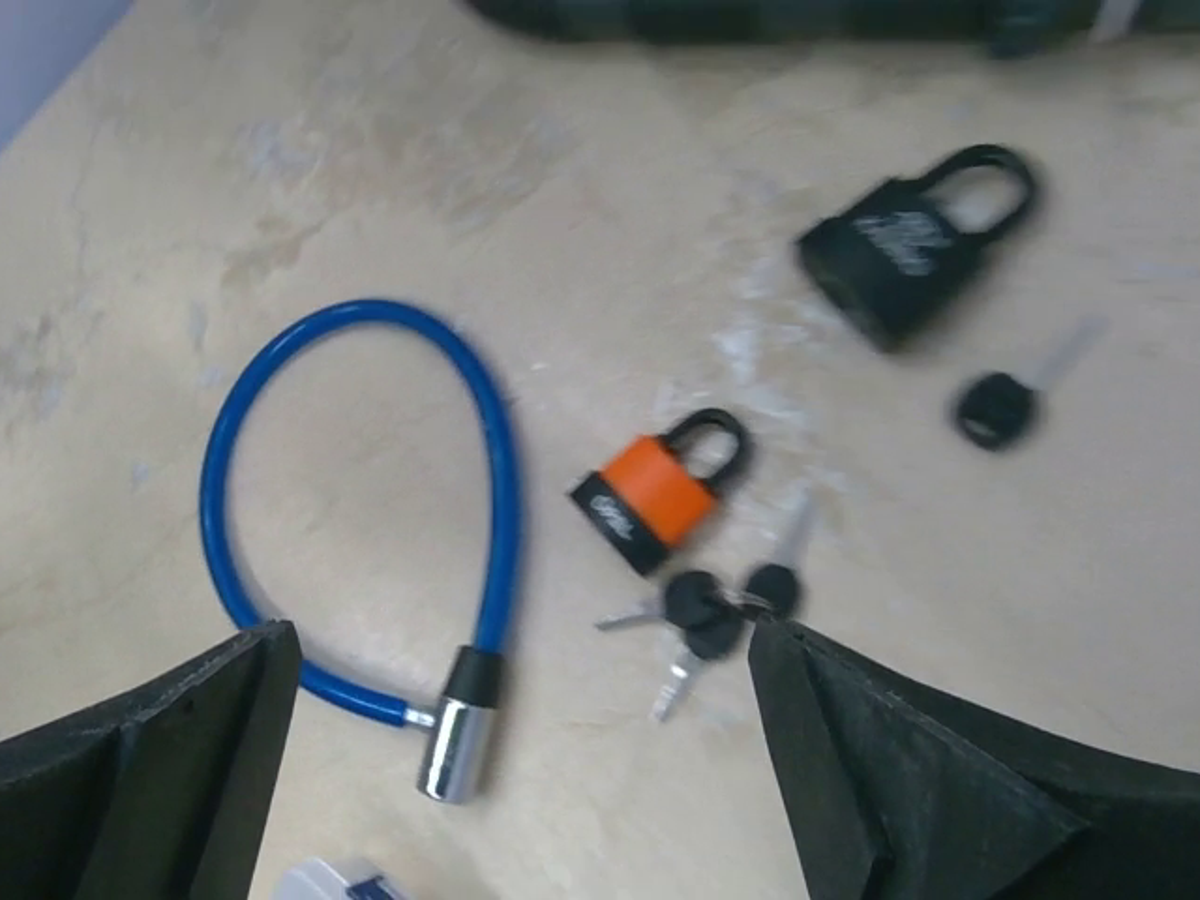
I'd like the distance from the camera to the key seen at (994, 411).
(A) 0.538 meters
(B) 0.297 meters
(B) 0.297 meters
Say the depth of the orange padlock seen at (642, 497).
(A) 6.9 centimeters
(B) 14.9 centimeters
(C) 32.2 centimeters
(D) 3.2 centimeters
(C) 32.2 centimeters
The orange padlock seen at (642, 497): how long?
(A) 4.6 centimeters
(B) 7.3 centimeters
(B) 7.3 centimeters
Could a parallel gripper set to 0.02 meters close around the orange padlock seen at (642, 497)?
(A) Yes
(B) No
(B) No
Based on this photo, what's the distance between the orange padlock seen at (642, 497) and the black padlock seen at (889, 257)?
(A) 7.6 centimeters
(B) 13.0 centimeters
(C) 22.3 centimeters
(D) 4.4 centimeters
(B) 13.0 centimeters
